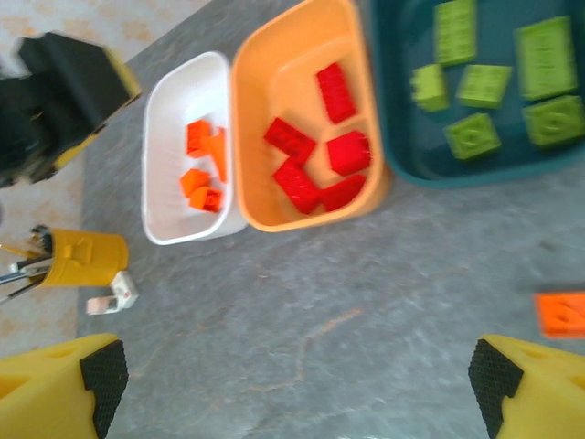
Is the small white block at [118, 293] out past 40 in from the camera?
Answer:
nope
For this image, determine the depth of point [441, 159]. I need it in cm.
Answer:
I'd estimate 34.1 cm.
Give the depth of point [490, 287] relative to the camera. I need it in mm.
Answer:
Roughly 307 mm.
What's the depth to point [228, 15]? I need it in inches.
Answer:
Looks like 21.8 in.
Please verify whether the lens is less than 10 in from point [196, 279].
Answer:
nope
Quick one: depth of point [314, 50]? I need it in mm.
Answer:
441 mm or so.
